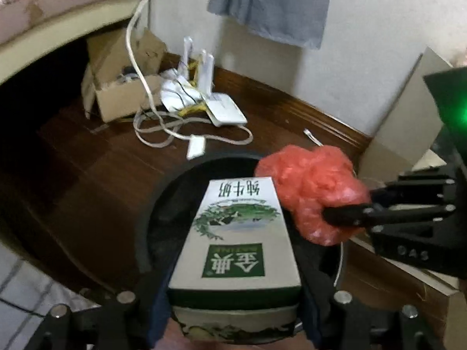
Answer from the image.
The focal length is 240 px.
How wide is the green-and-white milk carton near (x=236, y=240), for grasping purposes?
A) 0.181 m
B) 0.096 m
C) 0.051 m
C) 0.051 m
